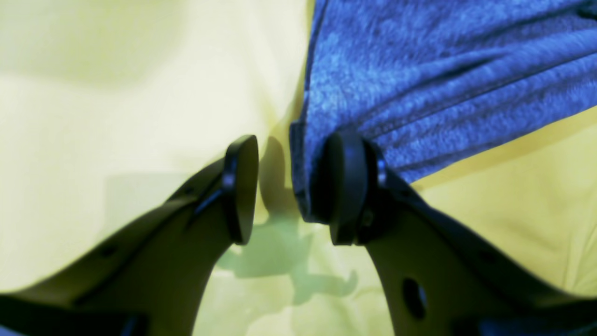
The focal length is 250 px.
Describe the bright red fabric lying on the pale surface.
The fabric on the pale surface is blue, not red.

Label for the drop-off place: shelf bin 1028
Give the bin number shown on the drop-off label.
Bin 1028

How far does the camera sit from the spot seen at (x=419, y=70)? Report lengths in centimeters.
13.7cm

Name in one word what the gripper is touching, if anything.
Fabric

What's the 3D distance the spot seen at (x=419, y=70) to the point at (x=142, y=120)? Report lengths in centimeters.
15.3cm

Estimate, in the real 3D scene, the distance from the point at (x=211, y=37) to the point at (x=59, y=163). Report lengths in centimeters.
10.6cm

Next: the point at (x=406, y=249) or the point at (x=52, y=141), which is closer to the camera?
the point at (x=406, y=249)

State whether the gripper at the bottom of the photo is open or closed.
The gripper is partly open, with a gap between its fingers.

